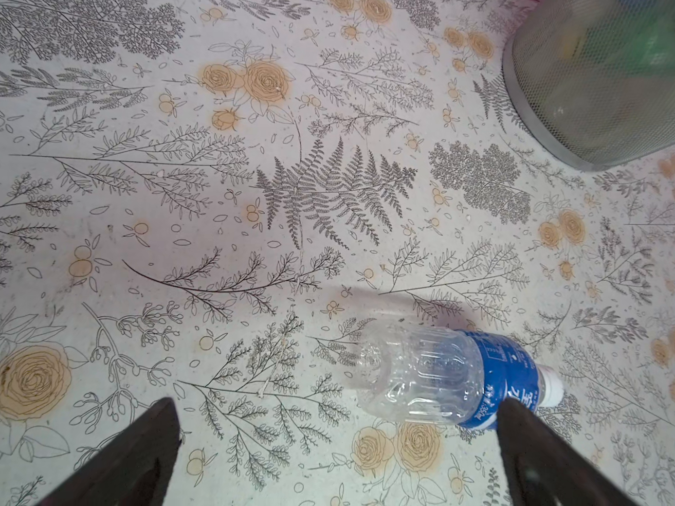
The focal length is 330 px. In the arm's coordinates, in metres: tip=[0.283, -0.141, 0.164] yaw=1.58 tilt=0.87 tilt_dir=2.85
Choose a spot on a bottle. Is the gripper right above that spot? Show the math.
Bottle: at (429, 373)
Going straight down, the gripper lands at: (272, 377)
Gap right in the image ~ 0.095 m
Gap up in the image ~ 0.002 m
Image right, in the arm's axes = (cos(yaw), sin(yaw)) = (cos(1.58), sin(1.58)) = (-0.009, 1.000)
Image up, in the arm's axes = (-sin(yaw), cos(yaw)) = (-1.000, -0.009)
Move = gap right * image right + gap up * image up = 0.095 * (-0.009, 1.000) + 0.002 * (-1.000, -0.009) = (-0.003, 0.095) m
Target = tip + move = (0.283, -0.141) + (-0.003, 0.095) = (0.280, -0.046) m
Distance to move = sqrt((-0.003)**2 + 0.095**2) = 0.095 m
Lined up (within 0.02 m)? 0.095 >= 0.02, so no
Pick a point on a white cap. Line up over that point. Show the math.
White cap: at (553, 383)
Going straight down, the gripper lands at: (272, 377)
Gap right in the image ~ 0.209 m
Gap up in the image ~ -0.007 m
Image right, in the arm's axes = (cos(yaw), sin(yaw)) = (cos(1.58), sin(1.58)) = (-0.009, 1.000)
Image up, in the arm's axes = (-sin(yaw), cos(yaw)) = (-1.000, -0.009)
Move = gap right * image right + gap up * image up = 0.209 * (-0.009, 1.000) + (-0.007) * (-1.000, -0.009) = (0.005, 0.209) m
Target = tip + move = (0.283, -0.141) + (0.005, 0.209) = (0.288, 0.068) m
Distance to move = sqrt(0.005**2 + 0.209**2) = 0.209 m
Lined up to begin with (within 0.02 m)? 0.209 >= 0.02, so no
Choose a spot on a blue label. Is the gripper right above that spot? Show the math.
Blue label: at (511, 373)
Going straight down, the gripper lands at: (272, 377)
Gap right in the image ~ 0.150 m
Gap up in the image ~ 0.002 m
Image right, in the arm's axes = (cos(yaw), sin(yaw)) = (cos(1.58), sin(1.58)) = (-0.009, 1.000)
Image up, in the arm's axes = (-sin(yaw), cos(yaw)) = (-1.000, -0.009)
Move = gap right * image right + gap up * image up = 0.150 * (-0.009, 1.000) + 0.002 * (-1.000, -0.009) = (-0.003, 0.150) m
Target = tip + move = (0.283, -0.141) + (-0.003, 0.150) = (0.280, 0.009) m
Distance to move = sqrt((-0.003)**2 + 0.150**2) = 0.150 m
Lined up (within 0.02 m)? 0.150 >= 0.02, so no
